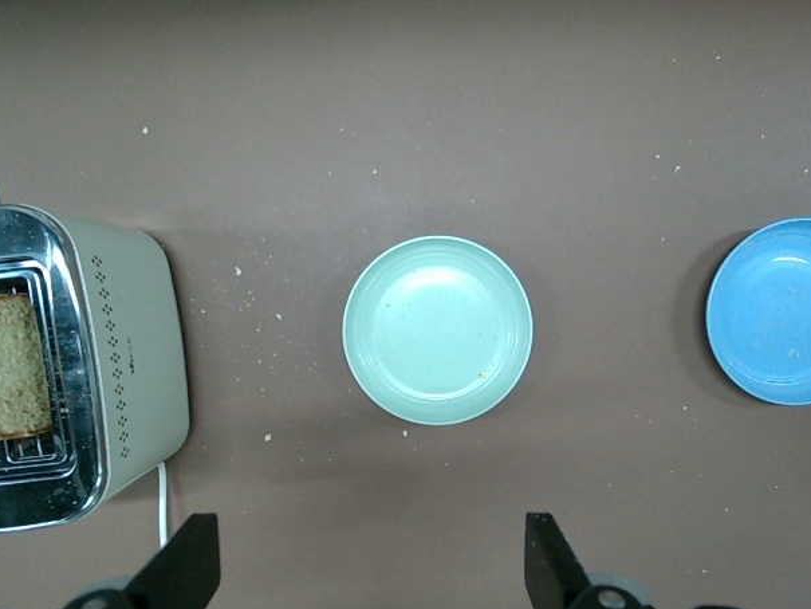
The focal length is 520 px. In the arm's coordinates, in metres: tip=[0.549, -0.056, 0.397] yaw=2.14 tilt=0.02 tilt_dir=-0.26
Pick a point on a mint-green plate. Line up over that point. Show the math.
Mint-green plate: at (439, 331)
Where the gripper would land: (402, 348)
Gap right in the image: about 0.039 m
Gap up in the image: about 0.017 m
Image right, in the arm's axes = (cos(yaw), sin(yaw)) = (cos(2.14), sin(2.14)) = (-0.539, 0.842)
Image up, in the arm's axes = (-sin(yaw), cos(yaw)) = (-0.842, -0.539)
Move = gap right * image right + gap up * image up = 0.039 * (-0.539, 0.842) + 0.017 * (-0.842, -0.539) = (-0.035, 0.024) m
New position = tip + move = (0.549, -0.056) + (-0.035, 0.024) = (0.514, -0.032) m
Distance to move = sqrt((-0.035)^2 + 0.024^2) = 0.042 m
Already lined up (within 0.02 m)? 0.042 >= 0.02, so no
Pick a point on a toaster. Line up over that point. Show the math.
Toaster: at (119, 364)
Where the gripper would land: (402, 348)
Gap right in the image: about -0.229 m
Gap up in the image: about 0.010 m (as if seen from straight overhead; perspective puts the point's pixel below the landing spot)
Image right, in the arm's axes = (cos(yaw), sin(yaw)) = (cos(2.14), sin(2.14)) = (-0.539, 0.842)
Image up, in the arm's axes = (-sin(yaw), cos(yaw)) = (-0.842, -0.539)
Move = gap right * image right + gap up * image up = -0.229 * (-0.539, 0.842) + 0.010 * (-0.842, -0.539) = (0.115, -0.198) m
New position = tip + move = (0.549, -0.056) + (0.115, -0.198) = (0.664, -0.254) m
Distance to move = sqrt(0.115^2 + (-0.198)^2) = 0.229 m
Already lined up (within 0.02 m)? 0.229 >= 0.02, so no
